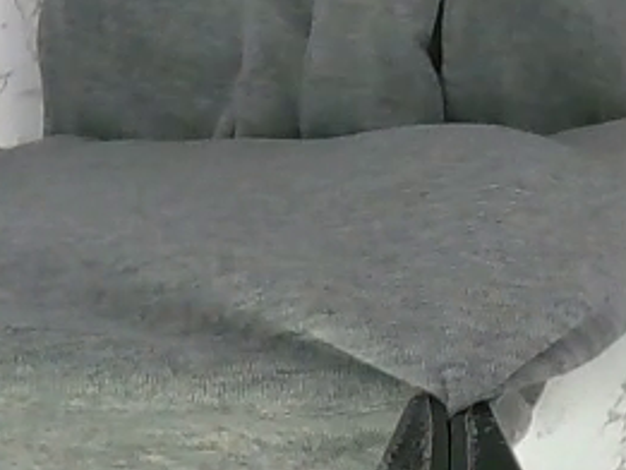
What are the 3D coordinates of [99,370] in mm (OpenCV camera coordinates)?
(-36, 24, 169)

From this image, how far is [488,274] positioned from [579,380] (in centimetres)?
18.4

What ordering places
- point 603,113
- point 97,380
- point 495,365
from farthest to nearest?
point 603,113 → point 97,380 → point 495,365

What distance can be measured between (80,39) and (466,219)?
0.849 ft

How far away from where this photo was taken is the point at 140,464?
6.87 inches

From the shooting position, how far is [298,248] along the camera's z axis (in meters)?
0.18

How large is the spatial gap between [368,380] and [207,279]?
4.1 centimetres

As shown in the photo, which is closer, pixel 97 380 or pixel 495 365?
pixel 495 365

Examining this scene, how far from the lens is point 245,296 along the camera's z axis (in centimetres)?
16.6

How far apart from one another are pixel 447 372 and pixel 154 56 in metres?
0.27

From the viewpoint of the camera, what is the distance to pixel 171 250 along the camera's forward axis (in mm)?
185

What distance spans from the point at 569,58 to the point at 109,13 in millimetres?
188

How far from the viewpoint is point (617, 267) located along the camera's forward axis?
16.4cm

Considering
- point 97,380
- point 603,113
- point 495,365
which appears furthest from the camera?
point 603,113

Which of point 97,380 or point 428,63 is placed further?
point 428,63

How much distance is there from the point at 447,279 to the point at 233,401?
0.04m

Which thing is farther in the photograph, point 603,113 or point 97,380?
point 603,113

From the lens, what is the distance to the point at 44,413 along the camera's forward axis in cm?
17.6

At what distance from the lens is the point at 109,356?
169mm

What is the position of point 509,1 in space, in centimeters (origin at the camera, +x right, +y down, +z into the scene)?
(6.0, -7.2, 28.6)

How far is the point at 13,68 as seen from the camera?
1.361 feet

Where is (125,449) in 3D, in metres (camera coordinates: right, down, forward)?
(-0.033, 0.039, 0.174)

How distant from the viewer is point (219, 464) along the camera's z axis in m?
0.17
